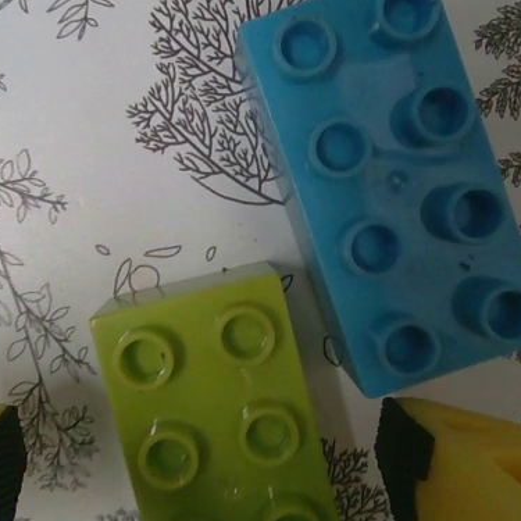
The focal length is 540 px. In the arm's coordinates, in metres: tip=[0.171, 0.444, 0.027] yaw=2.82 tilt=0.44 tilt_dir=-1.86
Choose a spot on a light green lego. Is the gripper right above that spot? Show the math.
Light green lego: pixel (218, 423)
Where the gripper would land: (201, 427)
Offset right in the image ≈ 0.002 m
Offset up in the image ≈ 0.003 m
Image right, in the arm's axes = (cos(yaw), sin(yaw)) = (cos(2.82), sin(2.82)) = (-0.949, 0.316)
Image up, in the arm's axes = (-sin(yaw), cos(yaw)) = (-0.316, -0.949)
Move = offset right · image right + offset up · image up = 0.002 · (-0.949, 0.316) + 0.003 · (-0.316, -0.949) = (-0.003, -0.002) m
Goal = tip + move = (0.171, 0.444) + (-0.003, -0.002) = (0.168, 0.442) m
Length of the move = √((-0.003)² + (-0.002)²) = 0.004 m
Lined up (within 0.02 m)? 0.004 < 0.02, so yes
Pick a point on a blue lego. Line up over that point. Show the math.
Blue lego: pixel (392, 172)
Where the gripper would land: (201, 427)
Offset right in the image ≈ 0.030 m
Offset up in the image ≈ 0.042 m
Image right, in the arm's axes = (cos(yaw), sin(yaw)) = (cos(2.82), sin(2.82)) = (-0.949, 0.316)
Image up, in the arm's axes = (-sin(yaw), cos(yaw)) = (-0.316, -0.949)
Move = offset right · image right + offset up · image up = 0.030 · (-0.949, 0.316) + 0.042 · (-0.316, -0.949) = (-0.042, -0.030) m
Goal = tip + move = (0.171, 0.444) + (-0.042, -0.030) = (0.129, 0.414) m
Length of the move = √((-0.042)² + (-0.030)²) = 0.052 m
Lined up already (within 0.02 m)? 0.052 ≥ 0.02, so no
